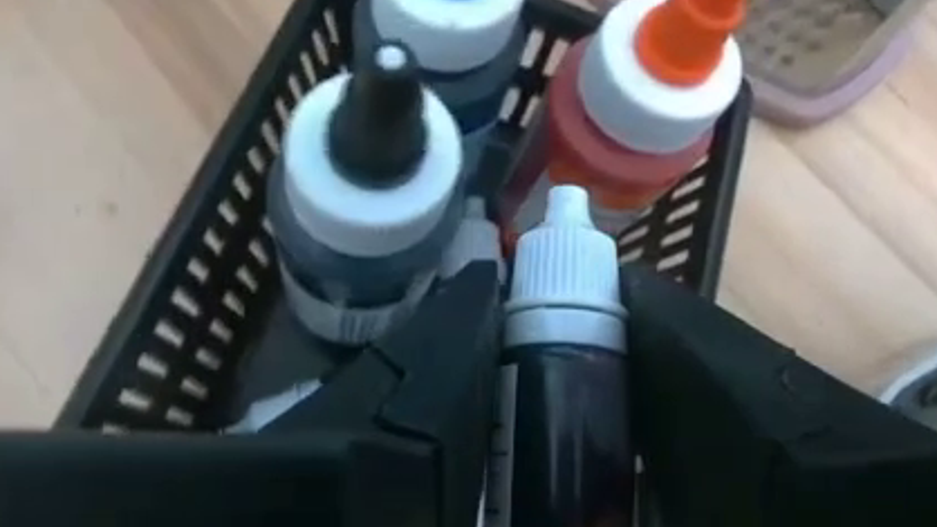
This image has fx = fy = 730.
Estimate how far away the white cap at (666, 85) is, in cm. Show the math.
Real span: about 2.6 cm
Opposite edges: (597, 34), (715, 121)
Apparent span = sqrt((715 - 597)^2 + (121 - 34)^2) = 147 px
Distance = focal length * real span / apparent span = 730 * 2.6 / 147 = 12.9 cm
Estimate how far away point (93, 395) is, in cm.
13.1
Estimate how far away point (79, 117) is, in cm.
20.5
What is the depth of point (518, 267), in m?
0.10
